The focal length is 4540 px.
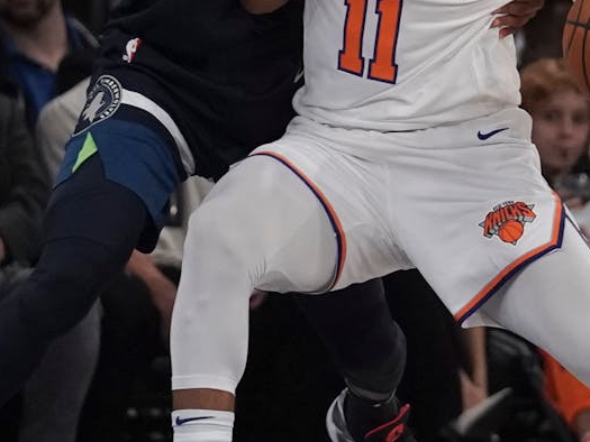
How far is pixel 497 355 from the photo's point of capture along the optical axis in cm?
1466

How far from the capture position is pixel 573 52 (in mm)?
9561

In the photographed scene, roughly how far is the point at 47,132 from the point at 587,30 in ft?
16.8

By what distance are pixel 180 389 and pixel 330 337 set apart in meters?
1.06

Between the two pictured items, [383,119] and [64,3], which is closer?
[383,119]

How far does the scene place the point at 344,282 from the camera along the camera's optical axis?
9935 mm

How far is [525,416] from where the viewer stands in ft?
47.2

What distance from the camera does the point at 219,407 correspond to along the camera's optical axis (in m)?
9.52

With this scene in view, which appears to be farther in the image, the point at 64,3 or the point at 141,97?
the point at 64,3

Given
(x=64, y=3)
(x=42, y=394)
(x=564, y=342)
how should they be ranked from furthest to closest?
(x=64, y=3), (x=42, y=394), (x=564, y=342)

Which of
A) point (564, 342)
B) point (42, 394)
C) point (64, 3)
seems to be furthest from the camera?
point (64, 3)

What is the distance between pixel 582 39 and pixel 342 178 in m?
0.62

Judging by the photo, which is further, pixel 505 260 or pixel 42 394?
pixel 42 394

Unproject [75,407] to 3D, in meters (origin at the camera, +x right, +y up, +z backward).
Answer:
(-0.65, -0.55, -13.43)

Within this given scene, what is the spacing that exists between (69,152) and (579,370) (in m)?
1.32

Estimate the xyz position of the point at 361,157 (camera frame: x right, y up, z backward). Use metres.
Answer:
(0.14, 0.14, -9.82)

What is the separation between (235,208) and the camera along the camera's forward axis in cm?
952

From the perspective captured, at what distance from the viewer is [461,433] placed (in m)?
13.8

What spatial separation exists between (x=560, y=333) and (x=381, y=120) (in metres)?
0.71

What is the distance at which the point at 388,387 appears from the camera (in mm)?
10707

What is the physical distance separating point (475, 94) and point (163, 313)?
4.15 meters

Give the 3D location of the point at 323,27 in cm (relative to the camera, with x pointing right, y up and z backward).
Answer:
(6, 43, -1002)

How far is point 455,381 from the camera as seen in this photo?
45.5ft
